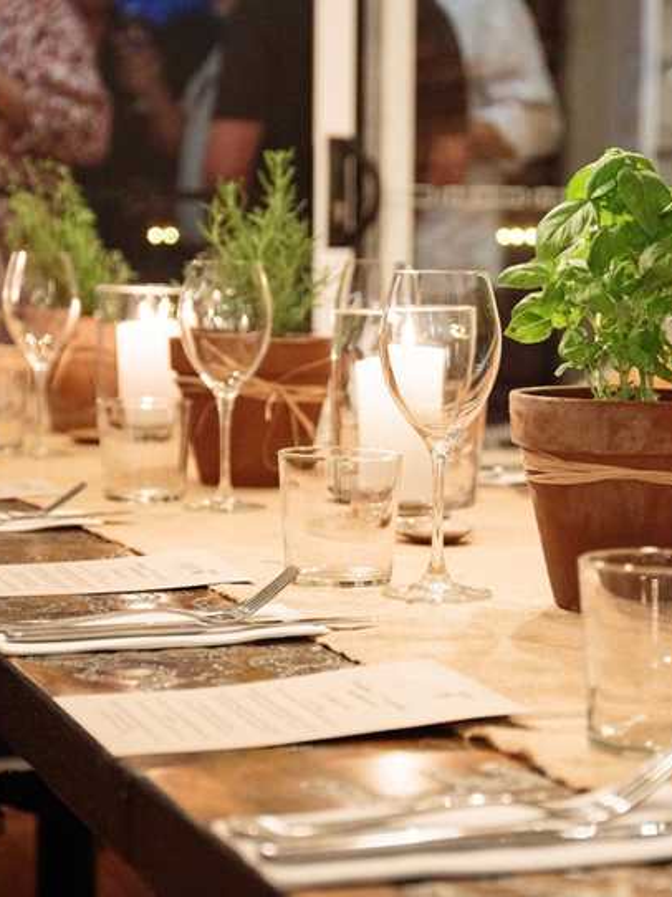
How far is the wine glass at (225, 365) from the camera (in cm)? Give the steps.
Endpoints: (225, 259), (225, 512)
Real span ≈ 25.6 cm
Apparent span = 512 - 259 = 253 px
Focal length ≈ 2080 px
Distance from the camera = focal length · real span / apparent span = 2080 · 25.6 / 253 = 210.5 cm
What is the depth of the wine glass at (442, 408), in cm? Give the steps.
Endpoints: (438, 269), (438, 603)
Real span ≈ 25.3 cm
Apparent span = 603 - 269 = 334 px
Distance from the camera = focal length · real span / apparent span = 2080 · 25.3 / 334 = 157.6 cm
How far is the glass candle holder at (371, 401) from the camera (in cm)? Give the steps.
Endpoints: (334, 328), (472, 503)
Real span ≈ 21.9 cm
Apparent span = √((472 - 334)² + (503 - 328)²) = 223 px
Distance from the camera = focal length · real span / apparent span = 2080 · 21.9 / 223 = 204.3 cm
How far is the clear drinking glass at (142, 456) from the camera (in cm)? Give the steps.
Endpoints: (142, 396), (142, 503)
Real span ≈ 11.2 cm
Apparent span = 503 - 396 = 107 px
Distance from the camera = focal length · real span / apparent span = 2080 · 11.2 / 107 = 217.7 cm
